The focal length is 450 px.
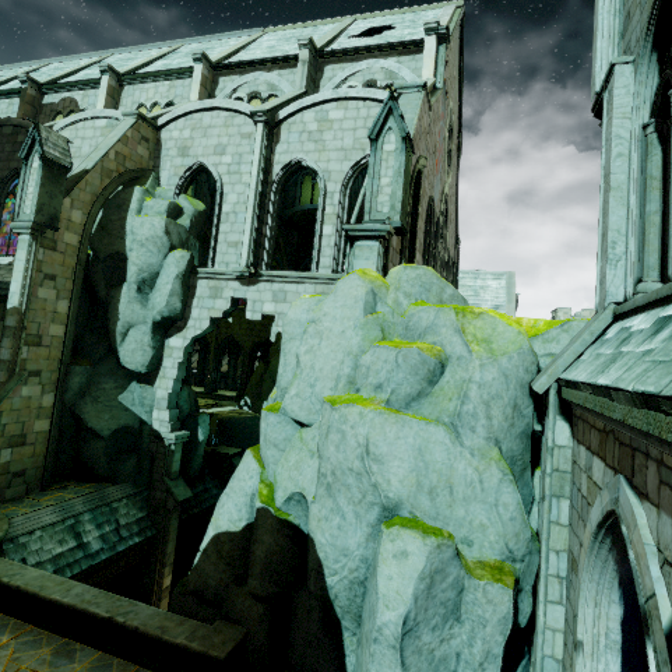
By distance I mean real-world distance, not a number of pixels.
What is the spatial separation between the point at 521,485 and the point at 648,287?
3968 mm

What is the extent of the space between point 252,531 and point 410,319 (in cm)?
598

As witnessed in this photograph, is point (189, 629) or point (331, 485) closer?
point (331, 485)

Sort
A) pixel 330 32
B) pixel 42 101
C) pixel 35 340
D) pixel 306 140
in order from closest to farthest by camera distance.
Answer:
pixel 35 340
pixel 306 140
pixel 330 32
pixel 42 101

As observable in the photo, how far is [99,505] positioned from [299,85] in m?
19.0

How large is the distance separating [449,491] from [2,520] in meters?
13.2

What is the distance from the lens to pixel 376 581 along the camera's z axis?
673 centimetres

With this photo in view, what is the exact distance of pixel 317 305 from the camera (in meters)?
10.8

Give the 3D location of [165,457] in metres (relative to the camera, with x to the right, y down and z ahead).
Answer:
(-6.52, 4.60, 17.61)

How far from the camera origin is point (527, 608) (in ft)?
23.9

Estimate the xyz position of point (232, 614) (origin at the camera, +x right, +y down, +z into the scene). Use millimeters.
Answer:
(-2162, 5798, 9840)

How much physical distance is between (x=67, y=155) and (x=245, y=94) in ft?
33.0

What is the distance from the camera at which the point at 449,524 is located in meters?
7.26

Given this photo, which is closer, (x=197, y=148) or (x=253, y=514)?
(x=253, y=514)

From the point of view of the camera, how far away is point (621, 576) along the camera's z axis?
5.14m

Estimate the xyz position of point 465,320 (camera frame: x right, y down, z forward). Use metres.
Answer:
(2.42, -0.31, 8.27)

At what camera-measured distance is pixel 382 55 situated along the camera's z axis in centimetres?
1983

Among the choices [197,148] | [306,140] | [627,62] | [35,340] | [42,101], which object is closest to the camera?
[627,62]

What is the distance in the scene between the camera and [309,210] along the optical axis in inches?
1213

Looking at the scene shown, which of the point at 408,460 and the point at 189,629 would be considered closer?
the point at 408,460

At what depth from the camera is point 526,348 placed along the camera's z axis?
7.82m

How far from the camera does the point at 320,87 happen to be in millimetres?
20730

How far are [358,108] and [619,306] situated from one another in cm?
1314
